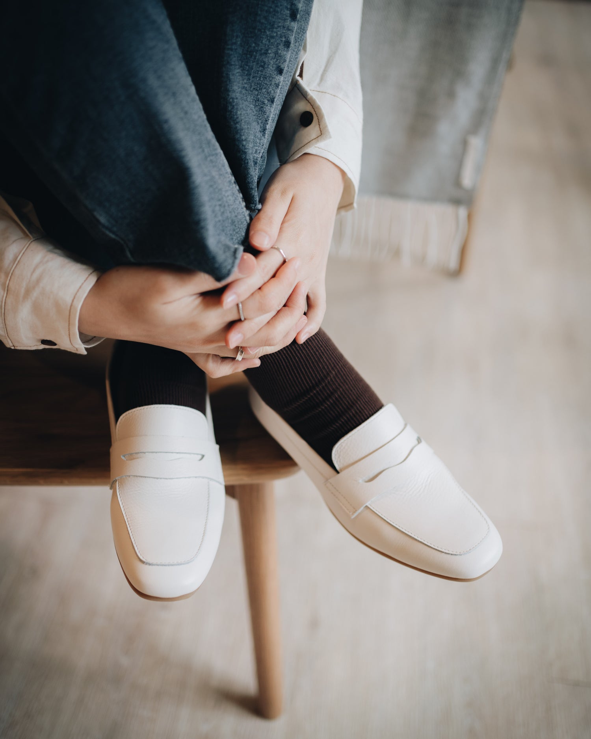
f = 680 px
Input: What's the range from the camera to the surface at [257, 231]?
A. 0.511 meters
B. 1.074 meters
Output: A.
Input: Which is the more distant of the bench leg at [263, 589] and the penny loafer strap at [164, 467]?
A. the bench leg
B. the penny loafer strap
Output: A.
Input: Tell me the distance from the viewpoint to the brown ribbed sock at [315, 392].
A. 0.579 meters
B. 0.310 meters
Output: A.
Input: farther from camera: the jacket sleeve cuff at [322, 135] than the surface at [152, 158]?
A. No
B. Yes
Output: B.
